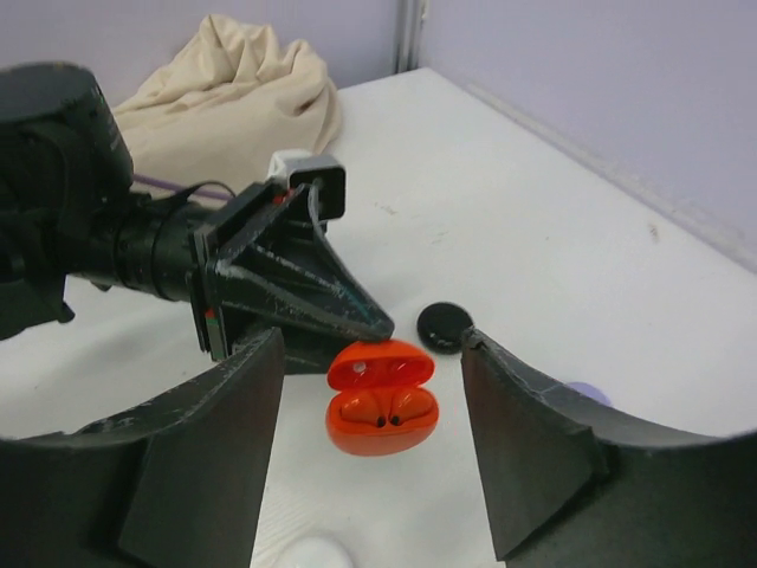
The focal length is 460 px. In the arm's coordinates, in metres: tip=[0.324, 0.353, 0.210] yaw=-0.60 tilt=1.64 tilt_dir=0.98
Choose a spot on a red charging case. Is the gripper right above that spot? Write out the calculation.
Red charging case: at (382, 414)
Where the gripper would land: (362, 433)
Error right in the image: about 0.009 m
Error up in the image: about 0.008 m
Image right, in the arm's axes = (cos(yaw), sin(yaw)) = (cos(-0.60), sin(-0.60)) = (0.825, -0.565)
Image up, in the arm's axes = (-sin(yaw), cos(yaw)) = (0.565, 0.825)
Move = error right * image right + error up * image up = 0.009 * (0.825, -0.565) + 0.008 * (0.565, 0.825) = (0.012, 0.002) m
Target = tip + move = (0.324, 0.353) + (0.012, 0.002) = (0.336, 0.355) m
Length of the move = sqrt(0.012^2 + 0.002^2) = 0.012 m
Lined up (within 0.02 m)? 0.012 < 0.02, so yes
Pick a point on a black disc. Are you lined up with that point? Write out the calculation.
Black disc: at (442, 322)
Where the gripper would land: (362, 433)
Error right in the image: about 0.070 m
Error up in the image: about 0.150 m
Image right, in the arm's axes = (cos(yaw), sin(yaw)) = (cos(-0.60), sin(-0.60)) = (0.825, -0.565)
Image up, in the arm's axes = (-sin(yaw), cos(yaw)) = (0.565, 0.825)
Move = error right * image right + error up * image up = 0.070 * (0.825, -0.565) + 0.150 * (0.565, 0.825) = (0.142, 0.084) m
Target = tip + move = (0.324, 0.353) + (0.142, 0.084) = (0.466, 0.437) m
Length of the move = sqrt(0.142^2 + 0.084^2) = 0.165 m
Lined up (within 0.02 m)? 0.165 >= 0.02, so no
